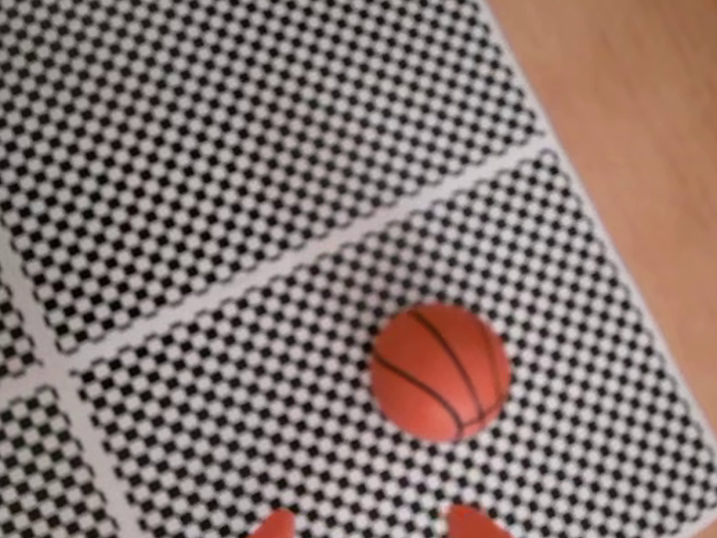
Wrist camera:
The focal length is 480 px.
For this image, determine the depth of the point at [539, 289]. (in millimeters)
247 mm
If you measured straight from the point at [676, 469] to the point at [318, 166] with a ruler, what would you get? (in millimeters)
243 mm
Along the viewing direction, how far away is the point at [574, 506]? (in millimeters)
245 mm
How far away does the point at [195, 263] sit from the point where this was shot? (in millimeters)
225 mm
